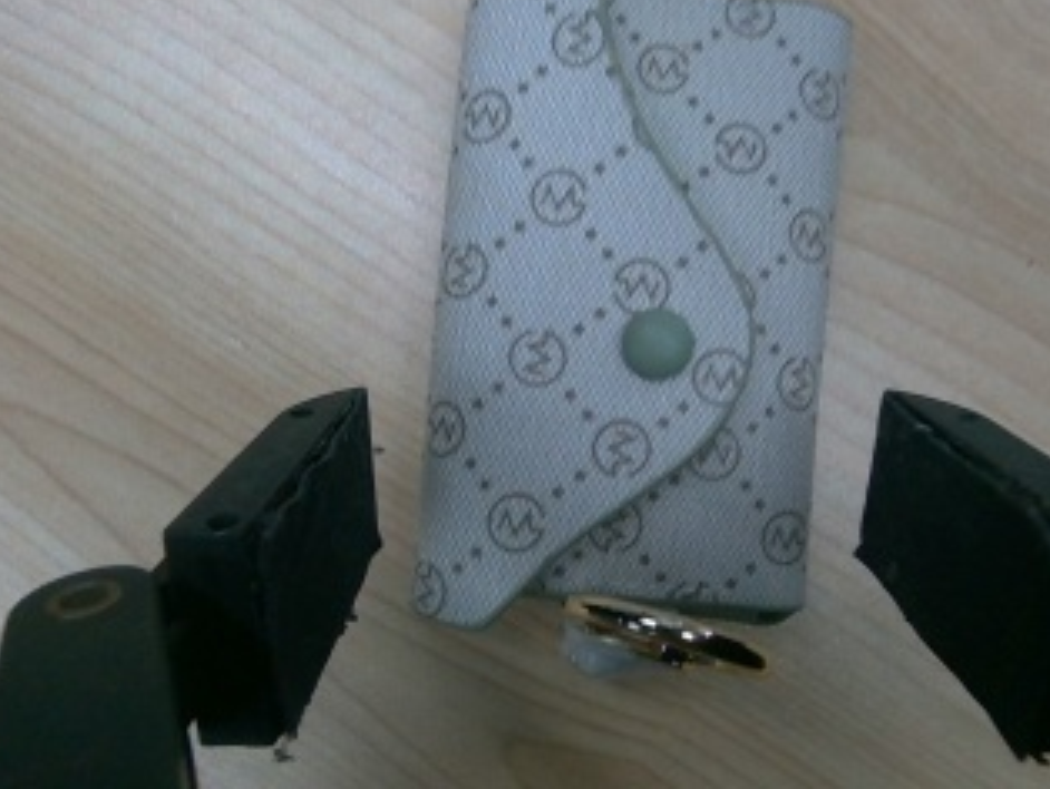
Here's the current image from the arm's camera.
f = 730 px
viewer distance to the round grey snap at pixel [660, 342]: 10.6 centimetres
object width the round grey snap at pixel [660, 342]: 1.0 centimetres
